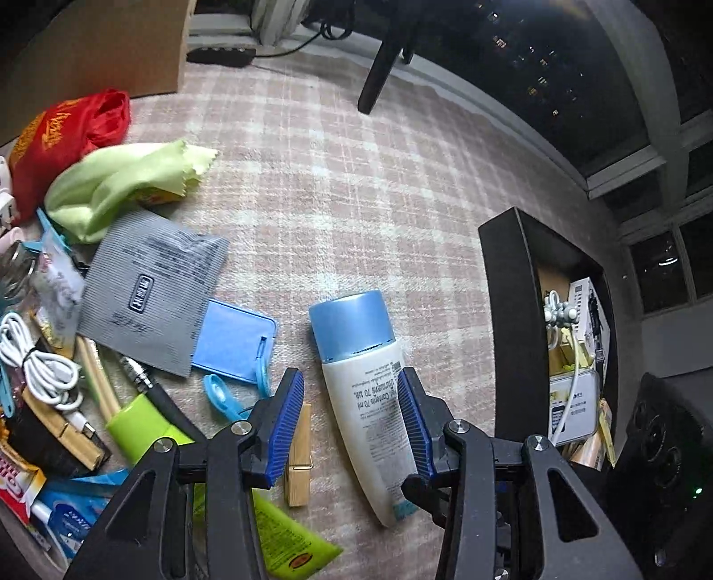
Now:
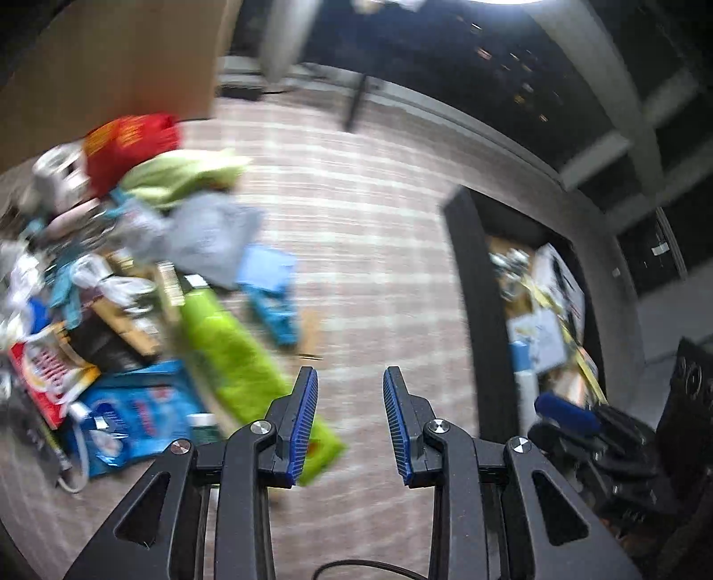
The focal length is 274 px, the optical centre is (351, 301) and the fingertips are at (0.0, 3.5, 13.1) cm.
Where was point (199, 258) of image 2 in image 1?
[130, 332]
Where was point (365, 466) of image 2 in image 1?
[363, 563]
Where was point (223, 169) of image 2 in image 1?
[169, 174]
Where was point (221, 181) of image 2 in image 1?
[168, 192]
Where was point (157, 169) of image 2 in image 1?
[80, 180]
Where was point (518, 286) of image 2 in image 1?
[556, 335]
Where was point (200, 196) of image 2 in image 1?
[135, 221]
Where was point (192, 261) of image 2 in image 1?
[121, 337]
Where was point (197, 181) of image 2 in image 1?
[131, 195]
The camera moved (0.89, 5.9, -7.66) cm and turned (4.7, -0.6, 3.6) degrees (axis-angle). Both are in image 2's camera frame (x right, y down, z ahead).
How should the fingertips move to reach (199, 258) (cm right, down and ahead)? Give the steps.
In image 1: (130, 332)
Lens distortion: too large to triangulate
Depth by eye ≈ 17.3 cm
Right of the camera ≈ -10.9 cm
Down from the camera ≈ -3.1 cm
Offset = (right, down, depth) − fingertips = (-10.9, -3.1, 17.3) − (0.0, 3.5, 13.1) = (-10.9, -6.6, 4.2) cm
Is that point where the fingertips would close? no
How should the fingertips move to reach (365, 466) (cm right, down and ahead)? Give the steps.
In image 1: (363, 563)
Lens distortion: too large to triangulate
Depth by eye ≈ 18.2 cm
Right of the camera ≈ 1.0 cm
Down from the camera ≈ 12.6 cm
Offset = (right, down, depth) − fingertips = (1.0, 12.6, 18.2) − (0.0, 3.5, 13.1) = (1.0, 9.1, 5.1) cm
Is that point where the fingertips would close? no
